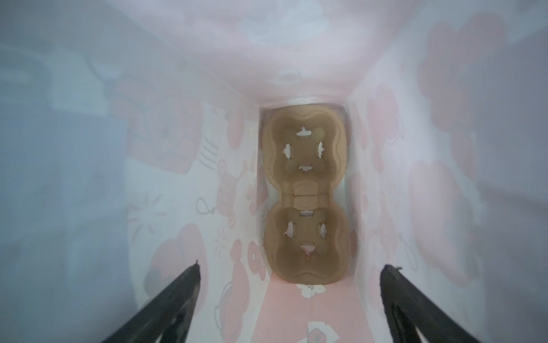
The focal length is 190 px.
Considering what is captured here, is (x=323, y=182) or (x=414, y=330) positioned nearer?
(x=414, y=330)

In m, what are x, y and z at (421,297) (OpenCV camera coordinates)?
(0.046, 0.044, 0.068)

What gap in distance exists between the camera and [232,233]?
18.2 cm

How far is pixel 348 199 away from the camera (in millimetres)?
264

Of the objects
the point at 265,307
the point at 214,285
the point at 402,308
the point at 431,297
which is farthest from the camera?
the point at 265,307

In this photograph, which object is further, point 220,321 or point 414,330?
point 220,321

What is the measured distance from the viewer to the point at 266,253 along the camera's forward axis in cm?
25.5

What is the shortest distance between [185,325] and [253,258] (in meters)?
0.142

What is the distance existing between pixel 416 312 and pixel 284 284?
218 millimetres

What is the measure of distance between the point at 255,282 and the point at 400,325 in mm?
182

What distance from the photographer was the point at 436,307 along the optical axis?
2.52 inches

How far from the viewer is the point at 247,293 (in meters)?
0.203

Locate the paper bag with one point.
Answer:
(296, 59)

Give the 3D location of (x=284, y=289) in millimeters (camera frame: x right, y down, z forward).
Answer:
(-6, 147, 245)

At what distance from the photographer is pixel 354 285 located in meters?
0.244

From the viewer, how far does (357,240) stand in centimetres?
23.9

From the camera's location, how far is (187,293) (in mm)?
88

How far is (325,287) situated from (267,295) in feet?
0.245
